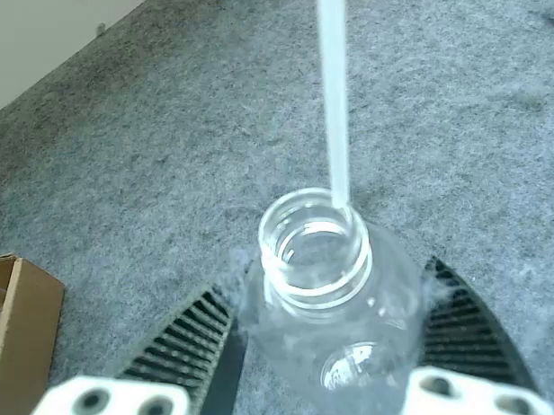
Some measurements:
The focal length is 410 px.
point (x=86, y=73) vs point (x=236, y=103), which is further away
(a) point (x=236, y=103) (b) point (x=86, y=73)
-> b
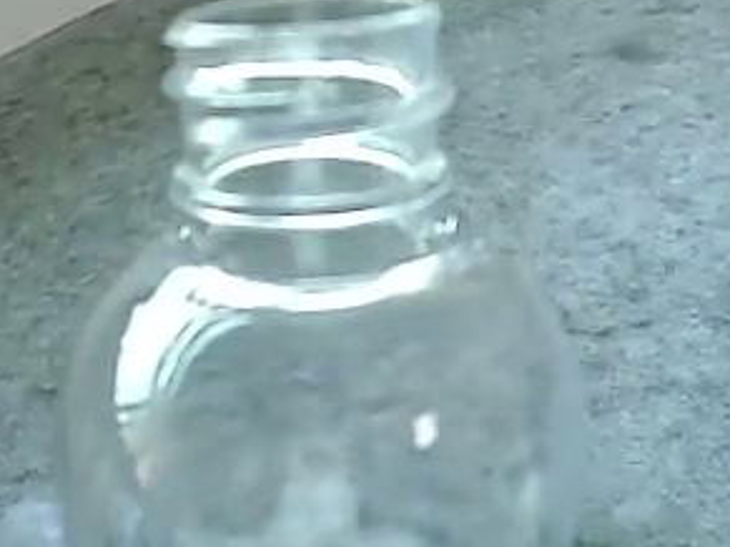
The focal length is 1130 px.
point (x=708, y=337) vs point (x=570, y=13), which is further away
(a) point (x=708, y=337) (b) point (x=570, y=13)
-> b
